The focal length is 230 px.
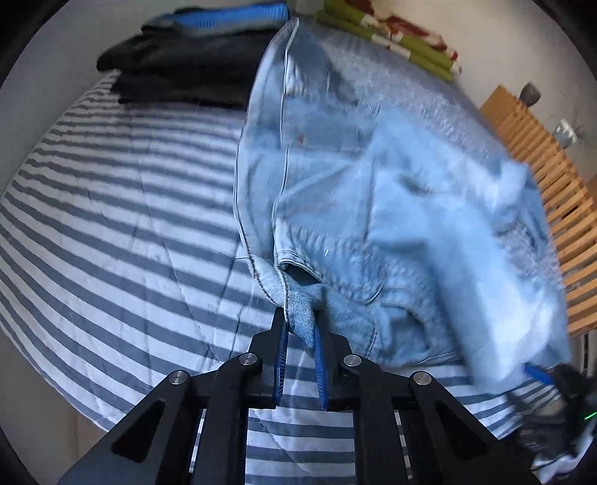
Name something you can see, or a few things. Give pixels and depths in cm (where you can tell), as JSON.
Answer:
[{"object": "pale blue garment", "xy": [466, 231]}, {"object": "striped bed", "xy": [112, 224], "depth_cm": 16.0}]

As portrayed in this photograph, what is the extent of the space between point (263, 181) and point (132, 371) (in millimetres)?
191

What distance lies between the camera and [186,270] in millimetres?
161

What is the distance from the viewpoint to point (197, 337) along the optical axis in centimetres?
14.4

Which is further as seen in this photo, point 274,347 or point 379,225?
point 379,225

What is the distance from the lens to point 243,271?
6.62 inches

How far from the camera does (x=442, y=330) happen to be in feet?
0.51

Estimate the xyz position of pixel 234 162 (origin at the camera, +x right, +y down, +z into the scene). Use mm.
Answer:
(-63, -89, 212)

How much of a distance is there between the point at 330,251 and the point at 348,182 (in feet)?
0.23

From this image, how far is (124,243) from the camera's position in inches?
6.16

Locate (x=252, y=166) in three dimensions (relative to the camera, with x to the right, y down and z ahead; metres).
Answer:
(-0.041, -0.079, 0.200)

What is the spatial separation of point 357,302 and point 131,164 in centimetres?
26.0

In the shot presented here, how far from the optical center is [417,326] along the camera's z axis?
156 millimetres

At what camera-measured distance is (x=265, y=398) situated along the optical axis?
0.06 m

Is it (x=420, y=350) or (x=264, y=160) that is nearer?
(x=420, y=350)

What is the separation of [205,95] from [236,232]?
23.3 centimetres

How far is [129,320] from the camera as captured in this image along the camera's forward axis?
135 mm
